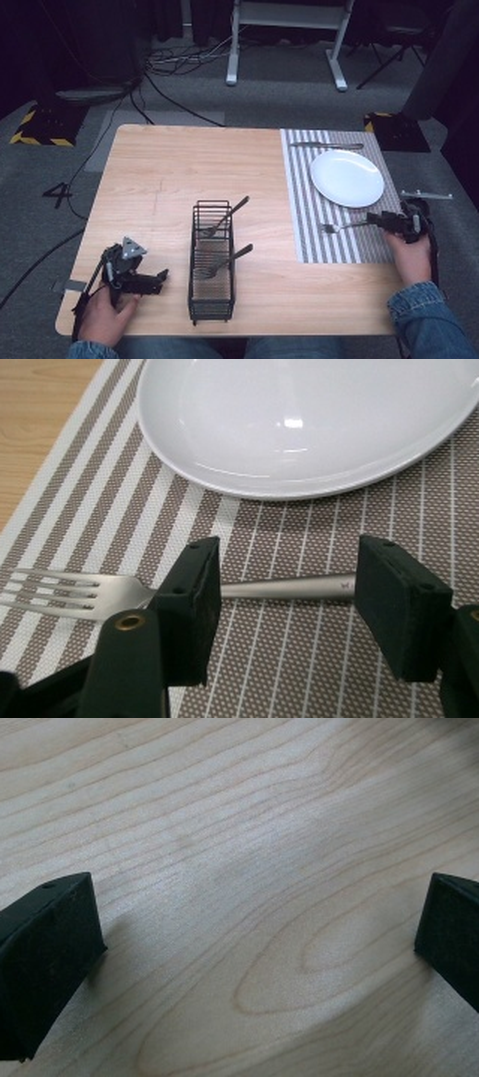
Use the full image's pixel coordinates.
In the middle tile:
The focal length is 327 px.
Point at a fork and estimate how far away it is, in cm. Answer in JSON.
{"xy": [87, 591], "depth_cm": 16.4}
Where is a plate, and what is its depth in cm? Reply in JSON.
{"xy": [306, 419], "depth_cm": 18.6}
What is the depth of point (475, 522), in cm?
14.3
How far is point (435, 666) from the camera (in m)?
0.073
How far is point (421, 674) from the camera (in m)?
0.073
